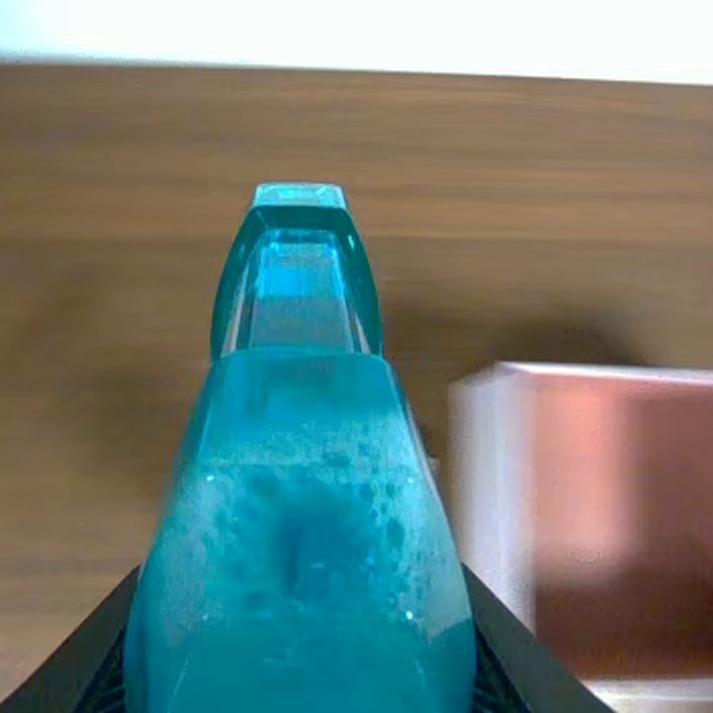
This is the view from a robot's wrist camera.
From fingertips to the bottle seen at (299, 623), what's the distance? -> 3cm
